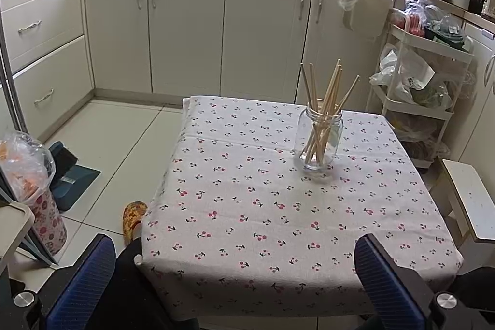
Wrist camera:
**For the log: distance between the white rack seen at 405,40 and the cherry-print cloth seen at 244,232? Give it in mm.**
~949 millimeters.

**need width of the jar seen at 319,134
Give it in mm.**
~85 millimeters.

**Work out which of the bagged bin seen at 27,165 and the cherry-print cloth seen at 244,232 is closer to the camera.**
The cherry-print cloth.

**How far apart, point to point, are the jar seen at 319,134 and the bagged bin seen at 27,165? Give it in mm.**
~727 millimeters.

